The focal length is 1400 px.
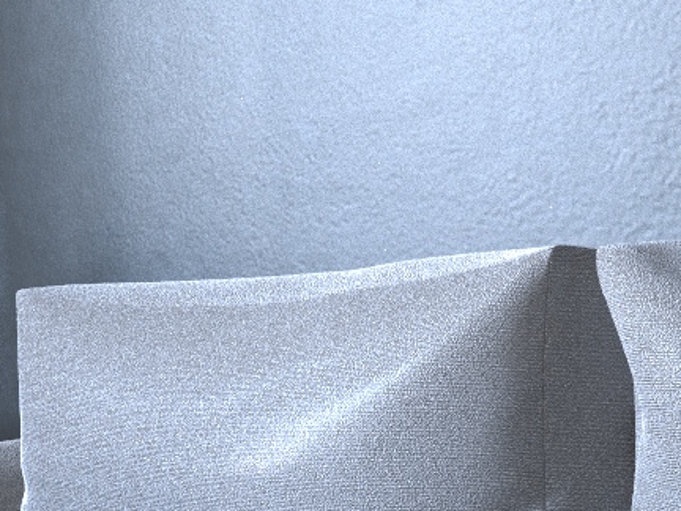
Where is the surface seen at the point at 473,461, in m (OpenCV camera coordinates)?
(0.11, 0.17, 1.16)

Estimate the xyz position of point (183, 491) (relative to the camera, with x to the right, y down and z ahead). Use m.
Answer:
(-0.15, 0.22, 1.36)

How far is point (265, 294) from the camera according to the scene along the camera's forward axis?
145 cm

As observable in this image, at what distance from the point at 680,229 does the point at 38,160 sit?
3.97 ft

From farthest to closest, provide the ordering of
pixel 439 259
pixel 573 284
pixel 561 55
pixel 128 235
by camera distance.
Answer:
pixel 128 235
pixel 561 55
pixel 439 259
pixel 573 284

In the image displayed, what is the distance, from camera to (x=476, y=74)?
158cm

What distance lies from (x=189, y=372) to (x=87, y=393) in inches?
6.4

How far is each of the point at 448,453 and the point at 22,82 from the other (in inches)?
53.0

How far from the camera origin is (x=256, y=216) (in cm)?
188

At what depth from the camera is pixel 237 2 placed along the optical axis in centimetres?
188

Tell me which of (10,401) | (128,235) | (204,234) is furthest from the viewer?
(10,401)

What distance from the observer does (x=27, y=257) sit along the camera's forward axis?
2317 mm

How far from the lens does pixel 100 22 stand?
6.93 ft

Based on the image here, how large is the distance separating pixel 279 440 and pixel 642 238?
44 centimetres

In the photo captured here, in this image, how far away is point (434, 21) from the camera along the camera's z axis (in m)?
1.62

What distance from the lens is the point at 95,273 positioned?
7.14 feet

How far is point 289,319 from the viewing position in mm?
1363

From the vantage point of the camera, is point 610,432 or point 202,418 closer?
point 610,432

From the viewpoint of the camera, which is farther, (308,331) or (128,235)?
(128,235)

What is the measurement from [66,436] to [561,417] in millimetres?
607

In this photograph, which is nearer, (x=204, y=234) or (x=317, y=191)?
(x=317, y=191)

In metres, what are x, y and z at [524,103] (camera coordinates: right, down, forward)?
(0.20, -0.17, 1.53)

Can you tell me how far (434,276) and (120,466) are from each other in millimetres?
410
